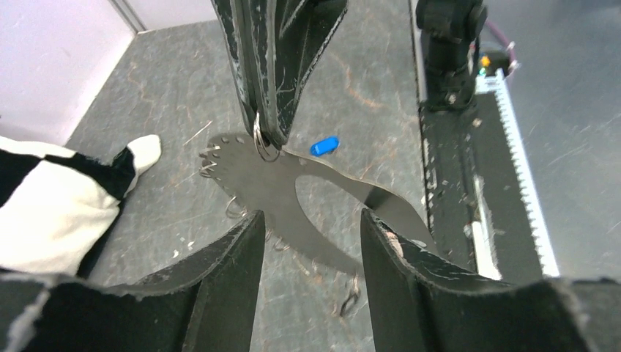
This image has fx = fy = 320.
Prompt: Is the point at (452, 13) less than 30 cm away from where the picture was taken?
Response: Nope.

Prompt: Does the point at (254, 225) lie beyond 7 cm of the camera?
Response: Yep.

Prompt: how far is the point at (452, 13) from the point at (299, 270) in real life
Response: 39.1 cm.

Prompt: I'd like the distance from the camera to the point at (179, 20).
Response: 84.2 cm.

Prompt: How far is the point at (58, 206) from me, looking through this camera?
Response: 41.8 cm.

Prompt: Which has the larger depth value, the point at (510, 280) or the point at (185, 158)?
Response: The point at (185, 158).

